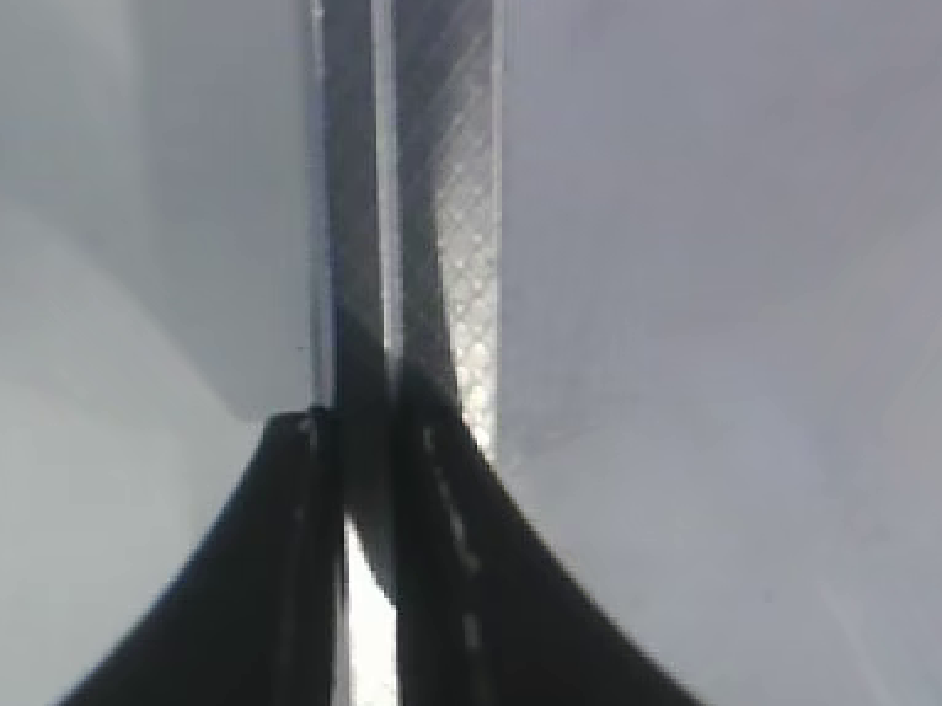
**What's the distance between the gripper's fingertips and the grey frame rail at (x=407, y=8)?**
approx 5.4 cm

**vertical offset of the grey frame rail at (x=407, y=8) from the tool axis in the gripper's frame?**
4.9 cm up

